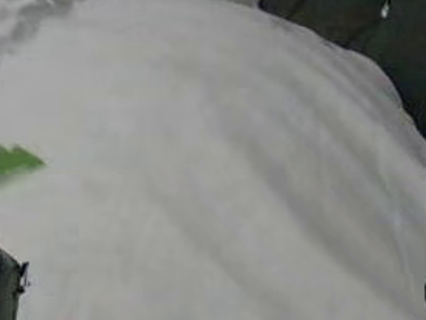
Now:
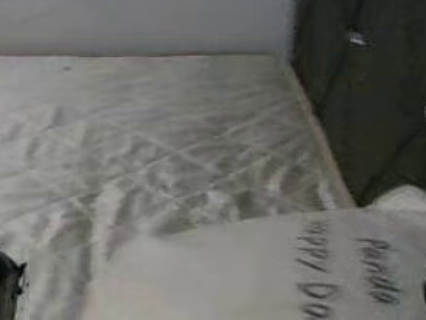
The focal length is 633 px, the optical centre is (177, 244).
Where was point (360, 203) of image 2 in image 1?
hidden
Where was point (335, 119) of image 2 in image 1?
hidden
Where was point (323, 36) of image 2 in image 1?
out of view
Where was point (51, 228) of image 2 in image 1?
[23, 0]
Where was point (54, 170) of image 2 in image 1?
out of view
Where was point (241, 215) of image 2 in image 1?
hidden
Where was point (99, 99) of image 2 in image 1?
out of view
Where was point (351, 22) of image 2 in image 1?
out of view
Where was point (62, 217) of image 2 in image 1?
out of view
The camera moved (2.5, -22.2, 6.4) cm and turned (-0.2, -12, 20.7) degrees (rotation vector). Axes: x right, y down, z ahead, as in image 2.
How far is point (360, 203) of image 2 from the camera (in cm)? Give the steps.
Same point in image 1: hidden, so can't triangulate
Estimated depth: about 73.5 cm
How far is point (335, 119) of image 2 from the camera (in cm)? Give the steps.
Same point in image 1: hidden, so can't triangulate
Estimated depth: about 85.0 cm
